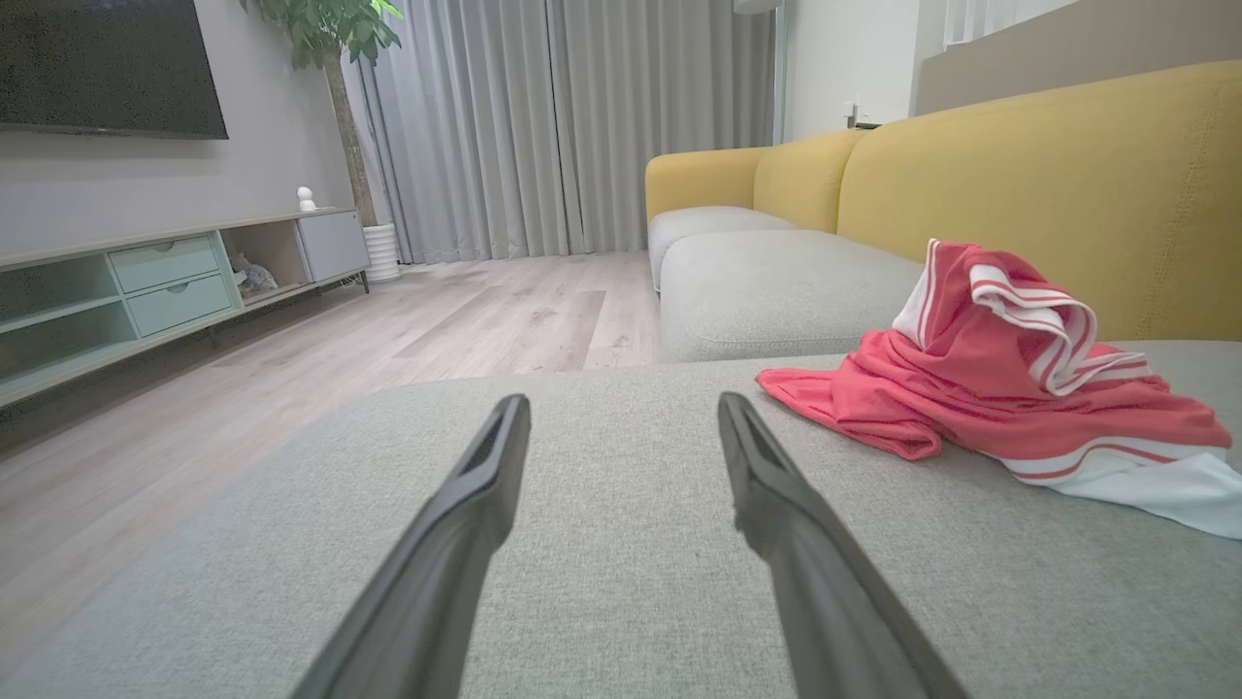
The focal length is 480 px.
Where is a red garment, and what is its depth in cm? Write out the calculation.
Pixel: (989, 379)
Edge pixels: (998, 460), (1043, 278)
Span in pixels = √((1043 - 998)² + (460 - 278)²) = 187 px
Physical span ≈ 10.0 cm
Depth = focal length · physical span / span in pixels = 480 · 10.0 / 187 = 25.7 cm
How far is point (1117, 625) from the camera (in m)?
0.180
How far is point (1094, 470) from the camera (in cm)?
23.9
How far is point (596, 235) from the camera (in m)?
3.736
